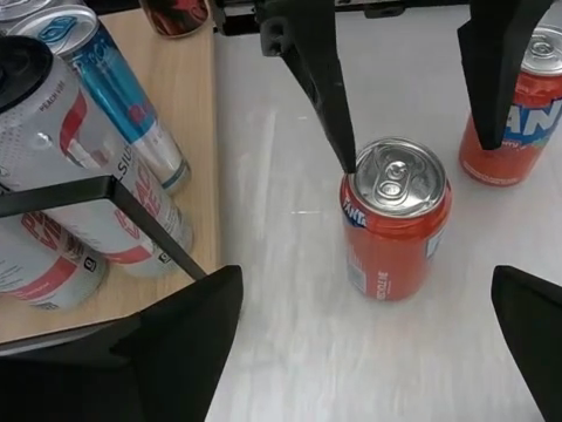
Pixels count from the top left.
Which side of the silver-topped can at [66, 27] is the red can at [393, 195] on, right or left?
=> Right
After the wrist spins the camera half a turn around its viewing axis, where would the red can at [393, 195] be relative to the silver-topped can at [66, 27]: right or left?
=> Left
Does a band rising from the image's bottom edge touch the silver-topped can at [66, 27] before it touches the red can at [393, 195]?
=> No
